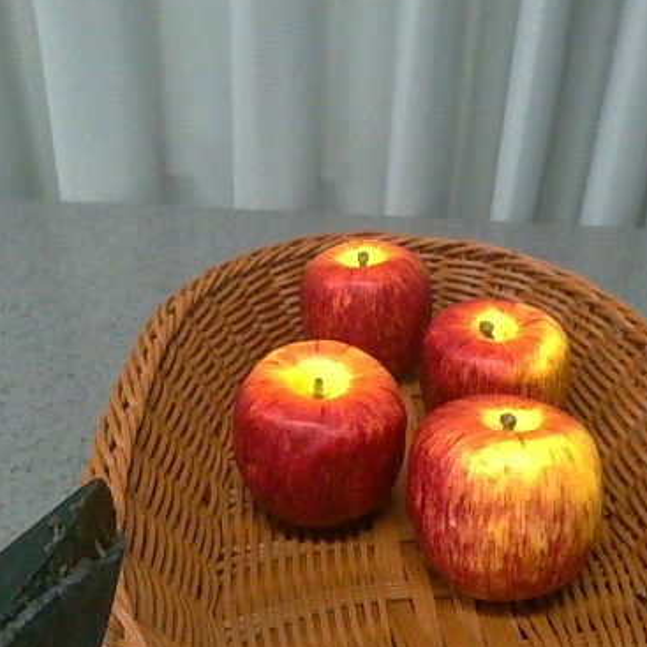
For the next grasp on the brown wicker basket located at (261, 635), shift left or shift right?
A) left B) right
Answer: A
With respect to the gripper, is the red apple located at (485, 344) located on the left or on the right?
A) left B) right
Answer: B
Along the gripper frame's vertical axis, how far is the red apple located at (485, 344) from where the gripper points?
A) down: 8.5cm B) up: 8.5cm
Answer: A
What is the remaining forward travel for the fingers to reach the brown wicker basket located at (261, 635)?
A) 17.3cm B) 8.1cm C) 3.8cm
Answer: B
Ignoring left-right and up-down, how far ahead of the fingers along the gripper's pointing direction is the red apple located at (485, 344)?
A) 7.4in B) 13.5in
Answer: A
